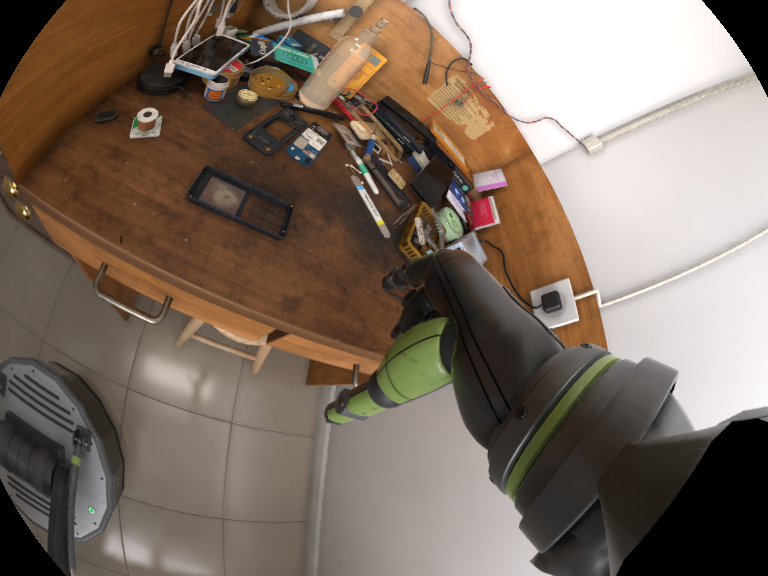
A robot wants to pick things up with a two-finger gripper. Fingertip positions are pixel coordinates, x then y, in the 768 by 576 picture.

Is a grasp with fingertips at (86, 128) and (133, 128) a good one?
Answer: No

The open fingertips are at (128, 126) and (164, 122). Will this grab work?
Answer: Yes

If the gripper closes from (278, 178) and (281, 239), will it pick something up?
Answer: No

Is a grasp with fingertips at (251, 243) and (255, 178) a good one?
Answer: Yes

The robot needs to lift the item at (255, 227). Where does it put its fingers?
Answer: [[229, 229], [252, 181]]

